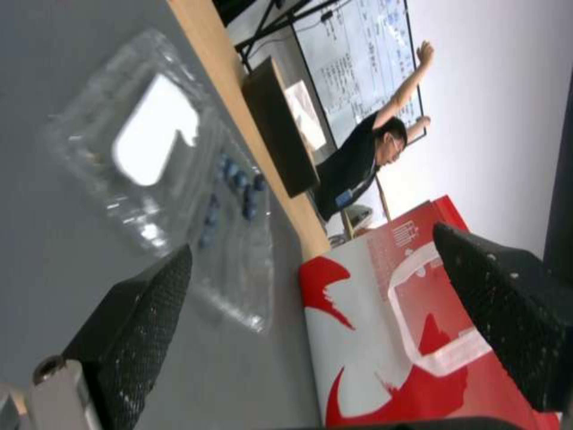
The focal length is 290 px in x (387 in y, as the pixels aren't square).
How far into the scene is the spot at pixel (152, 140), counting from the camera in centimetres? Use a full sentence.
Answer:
Seen from the camera, the spot at pixel (152, 140) lies at a depth of 27.7cm.
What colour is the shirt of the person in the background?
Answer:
The person's shirt is black.
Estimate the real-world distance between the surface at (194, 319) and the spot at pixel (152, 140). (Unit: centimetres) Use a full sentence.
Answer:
In the real scene, the surface at (194, 319) and the spot at pixel (152, 140) are separated by 13.4cm, point to point.
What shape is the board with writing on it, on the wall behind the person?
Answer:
The board is rectangular.
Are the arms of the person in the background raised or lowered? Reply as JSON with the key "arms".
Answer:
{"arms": "raised"}
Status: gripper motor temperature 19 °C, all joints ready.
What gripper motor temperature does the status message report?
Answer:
The gripper motor temperature is reported as 19 °C.
